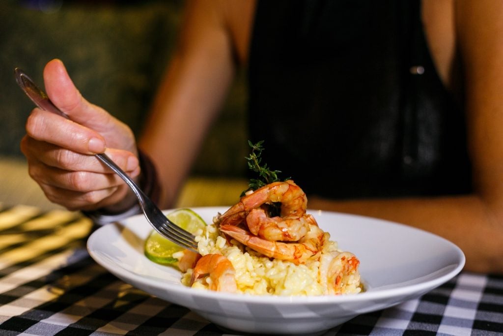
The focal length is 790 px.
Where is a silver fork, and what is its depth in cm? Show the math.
Position in the image: (141, 196)
Opposite edges: (14, 70), (193, 250)
Size in pixels = sqrt((193 - 14)^2 + (250 - 70)^2) = 254 px
Actual size ≈ 18.6 cm
Depth = focal length * actual size / size in pixels = 790 * 18.6 / 254 = 57.9 cm
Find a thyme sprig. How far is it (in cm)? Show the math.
Position in the image: (259, 168)
Opposite edges: (254, 143), (263, 186)
Size in pixels = sqrt((263 - 254)^2 + (186 - 143)^2) = 44 px
Actual size ≈ 3.0 cm
Depth = focal length * actual size / size in pixels = 790 * 3.0 / 44 = 53.9 cm
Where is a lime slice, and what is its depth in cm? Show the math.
Position in the image: (166, 246)
Opposite edges: (150, 259), (195, 212)
Size in pixels = sqrt((195 - 150)^2 + (259 - 212)^2) = 65 px
Actual size ≈ 4.8 cm
Depth = focal length * actual size / size in pixels = 790 * 4.8 / 65 = 58.3 cm
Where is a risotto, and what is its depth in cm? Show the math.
Position in the image: (279, 270)
Opposite edges: (173, 255), (359, 278)
Size in pixels = sqrt((359 - 173)^2 + (278 - 255)^2) = 187 px
Actual size ≈ 12.0 cm
Depth = focal length * actual size / size in pixels = 790 * 12.0 / 187 = 50.7 cm
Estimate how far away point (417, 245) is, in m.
0.57
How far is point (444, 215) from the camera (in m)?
0.69
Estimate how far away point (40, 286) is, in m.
0.59
